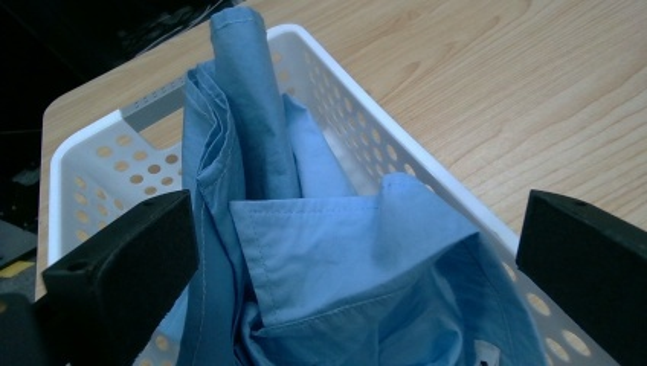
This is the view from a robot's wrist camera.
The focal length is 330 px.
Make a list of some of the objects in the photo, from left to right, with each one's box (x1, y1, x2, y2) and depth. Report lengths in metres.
1. white plastic basket: [47, 24, 616, 364]; 0.215 m
2. blue cloth: [163, 6, 543, 366]; 0.128 m

